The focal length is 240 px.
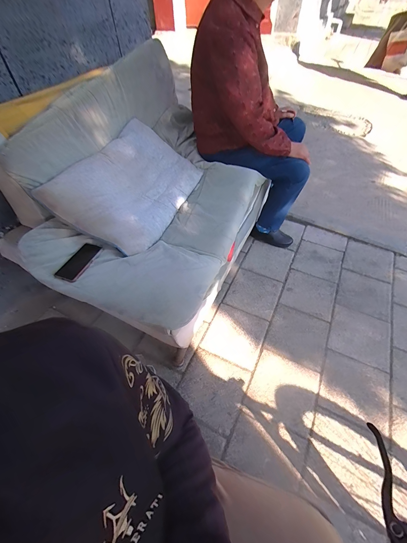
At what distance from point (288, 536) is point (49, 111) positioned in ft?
4.289

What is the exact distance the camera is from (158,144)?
1.145 meters

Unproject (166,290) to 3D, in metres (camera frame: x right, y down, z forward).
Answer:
(-0.111, 0.057, 0.733)

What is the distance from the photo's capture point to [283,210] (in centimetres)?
128.1

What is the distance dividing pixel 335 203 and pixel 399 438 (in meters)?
1.386

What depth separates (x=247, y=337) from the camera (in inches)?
43.36

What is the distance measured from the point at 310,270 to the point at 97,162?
3.758 ft

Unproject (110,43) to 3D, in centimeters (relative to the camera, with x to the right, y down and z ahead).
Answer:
(-49.9, -121.9, 130.6)

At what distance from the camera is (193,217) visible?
1.043 meters

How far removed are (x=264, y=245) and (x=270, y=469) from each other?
104.8cm

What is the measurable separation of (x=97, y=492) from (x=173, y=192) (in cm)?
107.1

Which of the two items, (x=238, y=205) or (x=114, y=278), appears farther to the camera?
(x=238, y=205)

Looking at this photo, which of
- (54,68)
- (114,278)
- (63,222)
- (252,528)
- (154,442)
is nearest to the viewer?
(154,442)

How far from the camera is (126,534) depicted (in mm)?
211

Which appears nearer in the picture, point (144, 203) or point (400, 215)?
point (144, 203)

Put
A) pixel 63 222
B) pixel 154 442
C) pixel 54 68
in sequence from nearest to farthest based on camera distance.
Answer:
pixel 154 442 → pixel 63 222 → pixel 54 68

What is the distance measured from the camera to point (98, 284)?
753mm

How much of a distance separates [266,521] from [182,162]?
4.056 feet

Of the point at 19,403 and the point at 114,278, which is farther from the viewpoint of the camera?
the point at 114,278

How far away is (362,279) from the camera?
130.9 centimetres

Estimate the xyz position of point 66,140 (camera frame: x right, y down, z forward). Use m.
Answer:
(-0.490, -0.467, 0.872)

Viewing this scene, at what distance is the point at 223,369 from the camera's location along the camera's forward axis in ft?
3.309

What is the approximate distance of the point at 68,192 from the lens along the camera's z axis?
85.3 cm
